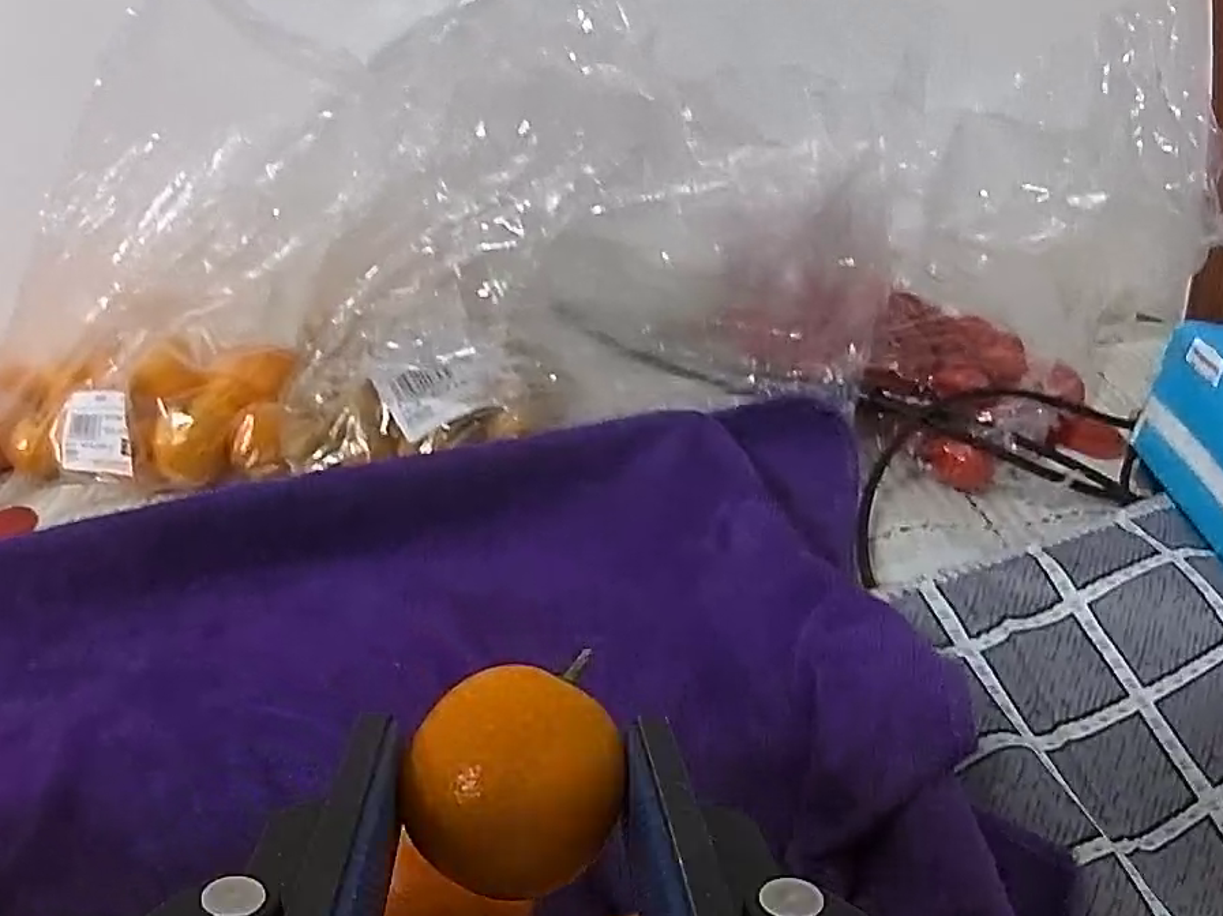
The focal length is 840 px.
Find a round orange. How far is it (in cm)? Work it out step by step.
Pixel: (514, 769)
Edges: (452, 880), (574, 685)
Apparent span = √((574 - 452)² + (880 - 685)²) = 230 px
Real span ≈ 3.1 cm
Depth = focal length × real span / apparent span = 840 × 3.1 / 230 = 11.3 cm
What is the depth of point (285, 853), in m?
0.09
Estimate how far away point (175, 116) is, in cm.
30.3
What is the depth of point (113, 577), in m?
0.27
